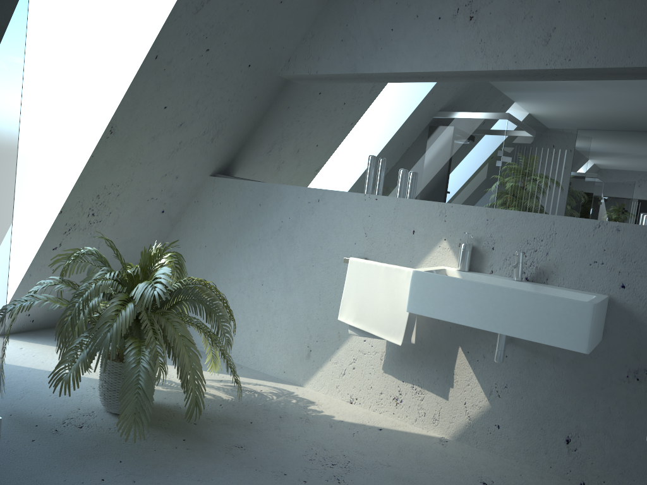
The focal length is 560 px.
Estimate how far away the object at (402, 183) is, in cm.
315.2
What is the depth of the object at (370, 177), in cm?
326.4
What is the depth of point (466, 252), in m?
2.821
